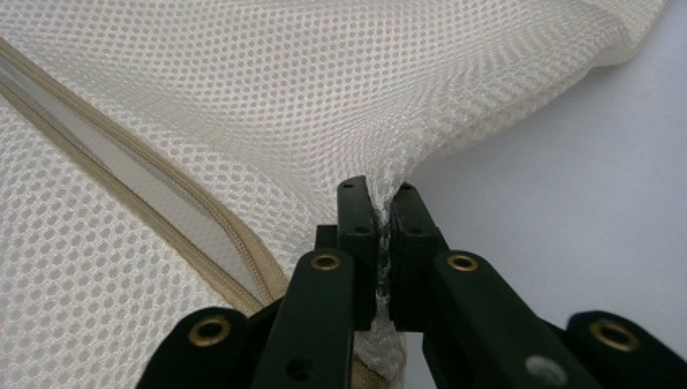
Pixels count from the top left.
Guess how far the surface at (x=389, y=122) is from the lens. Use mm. I'd say 136 millimeters.
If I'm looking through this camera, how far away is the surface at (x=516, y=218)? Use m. The depth is 0.153 meters.
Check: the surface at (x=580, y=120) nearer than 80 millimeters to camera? No
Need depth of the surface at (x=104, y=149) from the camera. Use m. Around 0.154 meters.
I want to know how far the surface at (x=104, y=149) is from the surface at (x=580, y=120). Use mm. 227 millimeters
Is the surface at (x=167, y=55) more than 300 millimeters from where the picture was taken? No
